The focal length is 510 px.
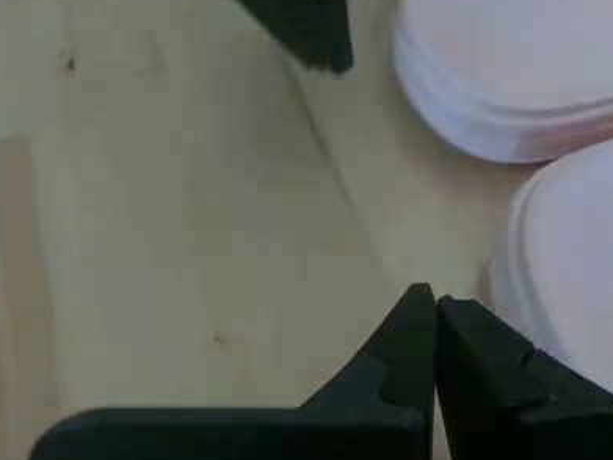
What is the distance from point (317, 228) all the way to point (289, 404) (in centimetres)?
5.1

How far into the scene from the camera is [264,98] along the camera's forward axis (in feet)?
0.599

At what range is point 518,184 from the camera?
14.9 cm

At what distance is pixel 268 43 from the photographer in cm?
19.4

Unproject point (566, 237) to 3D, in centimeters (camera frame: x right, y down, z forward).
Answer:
(5.9, 0.2, 10.7)

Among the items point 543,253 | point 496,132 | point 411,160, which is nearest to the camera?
point 543,253

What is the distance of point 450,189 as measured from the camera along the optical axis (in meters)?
0.153

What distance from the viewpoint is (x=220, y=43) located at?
0.650ft

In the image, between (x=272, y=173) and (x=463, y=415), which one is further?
(x=272, y=173)

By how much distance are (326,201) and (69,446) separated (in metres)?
0.126

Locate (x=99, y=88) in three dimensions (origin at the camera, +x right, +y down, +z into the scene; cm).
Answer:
(-7.6, -5.3, 19.9)

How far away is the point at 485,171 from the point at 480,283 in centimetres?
3.7

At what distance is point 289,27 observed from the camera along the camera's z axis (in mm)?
134

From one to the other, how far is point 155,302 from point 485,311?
0.103 m

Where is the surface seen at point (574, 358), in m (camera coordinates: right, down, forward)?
(0.055, 0.027, 0.097)

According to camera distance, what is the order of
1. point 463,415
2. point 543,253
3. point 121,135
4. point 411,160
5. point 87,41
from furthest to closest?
point 87,41, point 121,135, point 411,160, point 543,253, point 463,415

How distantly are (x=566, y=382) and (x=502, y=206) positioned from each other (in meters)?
0.094

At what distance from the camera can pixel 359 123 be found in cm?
17.0

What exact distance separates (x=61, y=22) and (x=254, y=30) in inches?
3.29

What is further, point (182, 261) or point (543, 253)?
point (182, 261)

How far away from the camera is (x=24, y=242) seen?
17.6 centimetres

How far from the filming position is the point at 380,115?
0.556 ft

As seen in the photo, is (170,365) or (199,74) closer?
(170,365)
